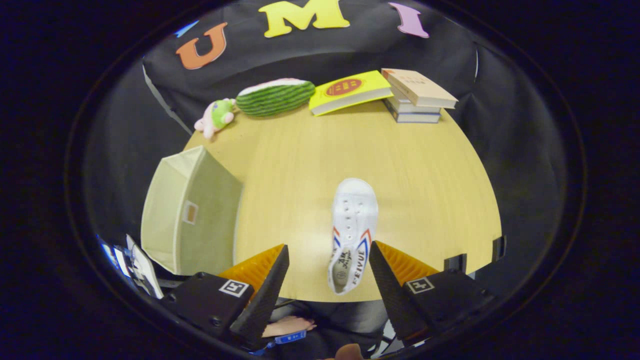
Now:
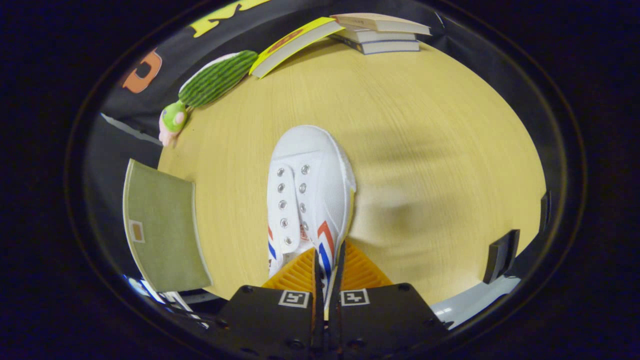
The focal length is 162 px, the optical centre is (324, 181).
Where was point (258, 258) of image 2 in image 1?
[299, 251]
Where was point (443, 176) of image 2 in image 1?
[423, 218]
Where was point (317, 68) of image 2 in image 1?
[365, 126]
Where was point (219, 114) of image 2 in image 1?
[274, 133]
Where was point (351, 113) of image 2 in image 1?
[382, 173]
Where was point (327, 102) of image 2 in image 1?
[369, 160]
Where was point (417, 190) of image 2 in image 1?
[407, 222]
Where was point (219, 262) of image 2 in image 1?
[253, 253]
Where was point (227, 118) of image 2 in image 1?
[285, 142]
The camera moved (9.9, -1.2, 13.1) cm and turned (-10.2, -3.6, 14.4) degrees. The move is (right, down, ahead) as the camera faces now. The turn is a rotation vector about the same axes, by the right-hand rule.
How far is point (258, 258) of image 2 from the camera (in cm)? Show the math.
Match in image 1: (299, 251)
Lens distortion: too large to triangulate
Estimated depth ≈ 19.0 cm
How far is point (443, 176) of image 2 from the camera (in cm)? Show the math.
Match in image 1: (423, 218)
Lens distortion: too large to triangulate
Estimated depth ≈ 14.1 cm
